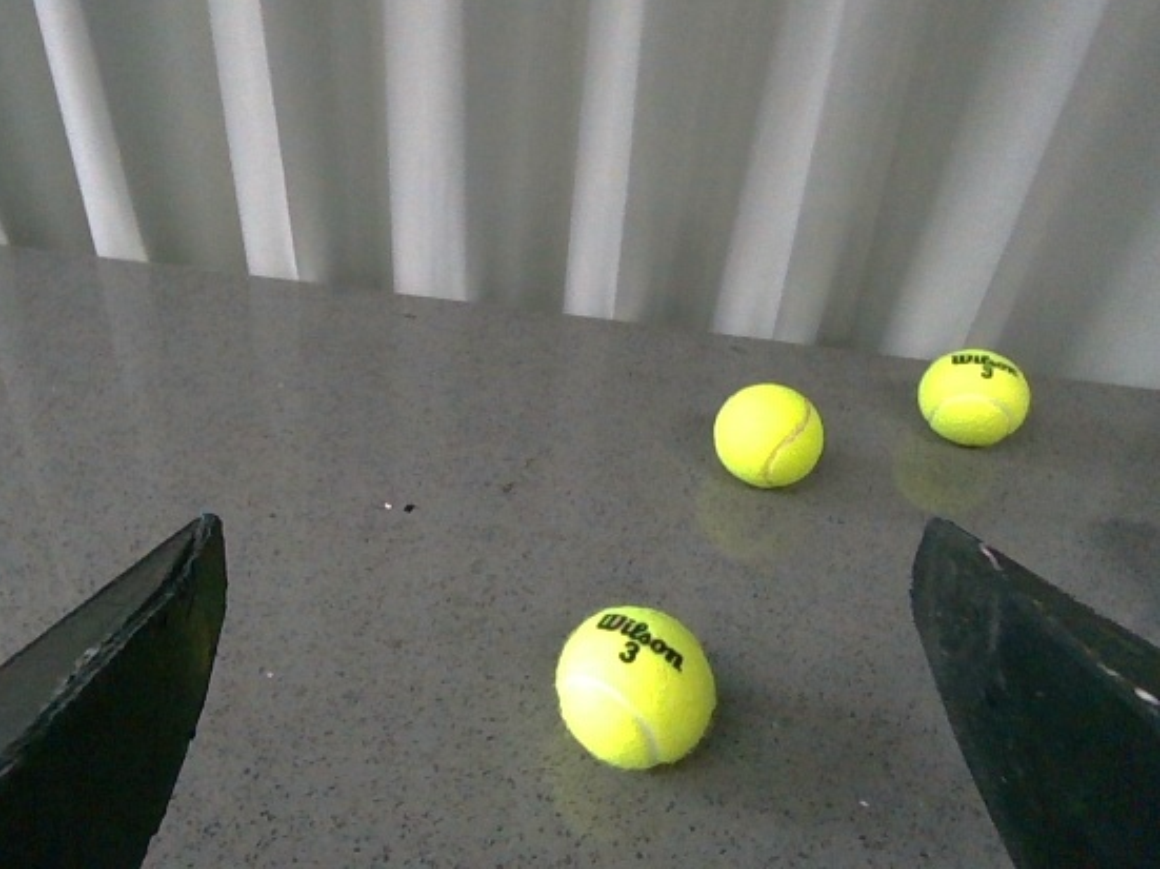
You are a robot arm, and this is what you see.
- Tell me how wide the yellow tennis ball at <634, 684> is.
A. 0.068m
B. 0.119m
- A
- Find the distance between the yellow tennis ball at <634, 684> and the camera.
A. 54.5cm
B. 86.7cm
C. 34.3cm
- C
